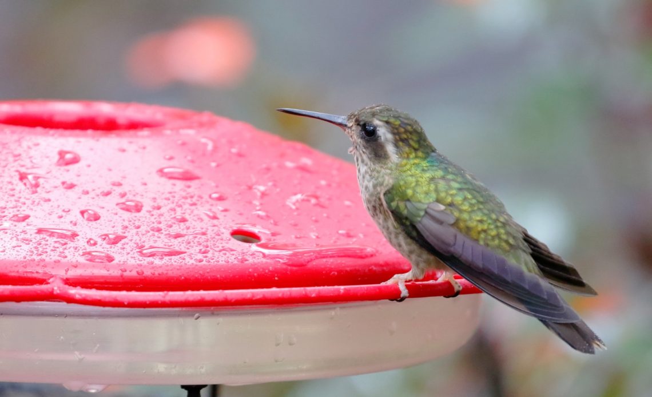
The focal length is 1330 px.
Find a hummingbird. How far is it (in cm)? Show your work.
Position in the image: (454, 222)
Endpoints: (279, 110), (605, 347)
Size in pixels = √((605 − 279)² + (347 − 110)²) = 403 px
Physical size ≈ 8.8 cm
Depth = focal length × physical size / size in pixels = 1330 × 8.8 / 403 = 29.0 cm
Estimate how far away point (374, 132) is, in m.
0.31
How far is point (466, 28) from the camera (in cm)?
42.1
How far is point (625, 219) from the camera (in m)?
0.43
